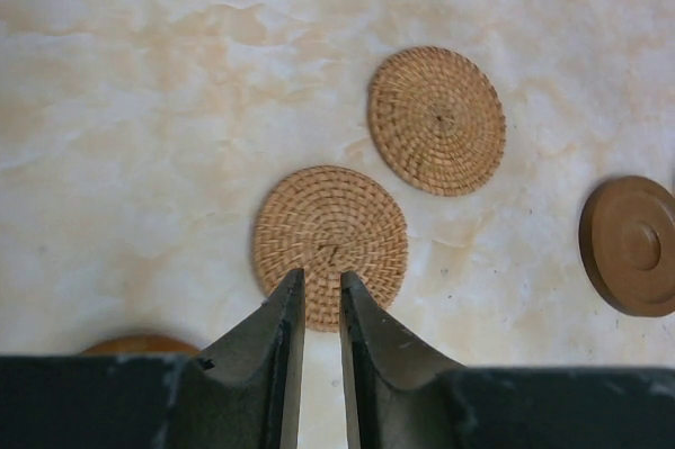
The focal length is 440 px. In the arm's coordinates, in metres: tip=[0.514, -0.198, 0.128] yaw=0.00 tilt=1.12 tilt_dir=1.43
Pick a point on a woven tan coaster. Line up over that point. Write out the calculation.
Woven tan coaster: at (328, 222)
Spot straight below the gripper: (273, 301)
Gap right in the picture ≈ 0.032 m
Gap up in the picture ≈ 0.047 m
Picture right, in the arm's axes = (cos(yaw), sin(yaw)) = (cos(0.00), sin(0.00)) = (1.000, 0.000)
Picture up, in the arm's axes = (-sin(yaw), cos(yaw)) = (0.000, 1.000)
Move = gap right · picture right + gap up · picture up = 0.032 · (1.000, 0.000) + 0.047 · (0.000, 1.000) = (0.032, 0.047) m
Target = tip + move = (0.514, -0.198) + (0.032, 0.047) = (0.546, -0.151) m
Distance to move = √(0.032² + 0.047²) = 0.057 m
Lined up before the move (within 0.02 m)? 0.057 ≥ 0.02, so no
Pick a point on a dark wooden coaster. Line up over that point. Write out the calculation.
Dark wooden coaster: at (628, 214)
Spot straight below the gripper: (273, 301)
Gap right in the picture ≈ 0.271 m
Gap up in the picture ≈ 0.070 m
Picture right, in the arm's axes = (cos(yaw), sin(yaw)) = (cos(0.00), sin(0.00)) = (1.000, 0.000)
Picture up, in the arm's axes = (-sin(yaw), cos(yaw)) = (0.000, 1.000)
Move = gap right · picture right + gap up · picture up = 0.271 · (1.000, 0.000) + 0.070 · (0.000, 1.000) = (0.271, 0.070) m
Target = tip + move = (0.514, -0.198) + (0.271, 0.070) = (0.785, -0.128) m
Distance to move = √(0.271² + 0.070²) = 0.280 m
Lined up before the move (within 0.02 m)? 0.280 ≥ 0.02, so no
